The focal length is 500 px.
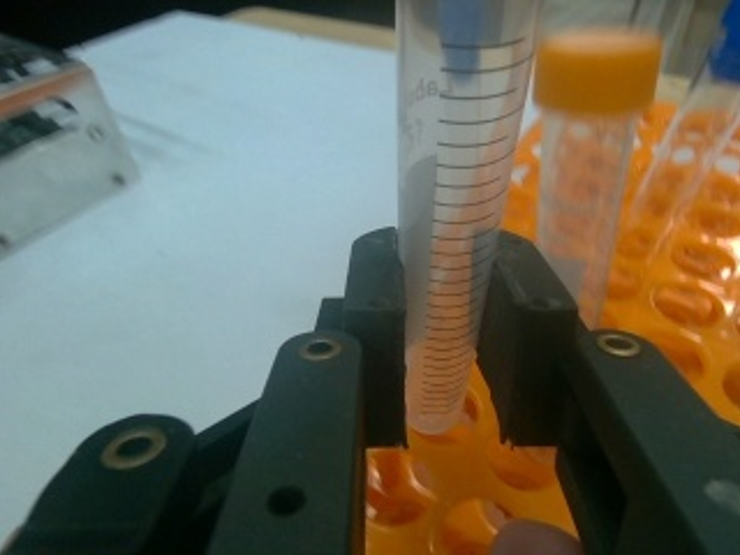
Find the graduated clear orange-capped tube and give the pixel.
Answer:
(456,209)

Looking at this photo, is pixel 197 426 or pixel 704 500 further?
pixel 197 426

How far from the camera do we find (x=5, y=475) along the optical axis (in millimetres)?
186

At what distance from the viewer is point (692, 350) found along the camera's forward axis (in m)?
0.13

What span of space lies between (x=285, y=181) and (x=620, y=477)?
0.909 ft

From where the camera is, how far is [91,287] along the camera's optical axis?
25.6cm

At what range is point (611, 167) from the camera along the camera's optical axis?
0.09 m

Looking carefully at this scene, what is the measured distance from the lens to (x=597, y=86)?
0.08 metres

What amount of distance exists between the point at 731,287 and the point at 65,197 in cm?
32.4

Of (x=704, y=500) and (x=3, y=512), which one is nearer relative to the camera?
(x=704, y=500)

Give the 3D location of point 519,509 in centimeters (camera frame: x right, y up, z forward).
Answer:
(3.3, -5.1, 10.8)

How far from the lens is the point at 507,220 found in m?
0.18

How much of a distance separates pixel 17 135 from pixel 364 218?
0.19 metres

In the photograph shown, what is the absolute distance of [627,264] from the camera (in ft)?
0.52

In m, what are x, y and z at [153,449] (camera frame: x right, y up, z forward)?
(-0.026, -0.021, 0.061)

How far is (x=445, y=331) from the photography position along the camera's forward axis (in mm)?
91

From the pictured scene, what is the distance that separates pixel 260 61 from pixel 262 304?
313 millimetres
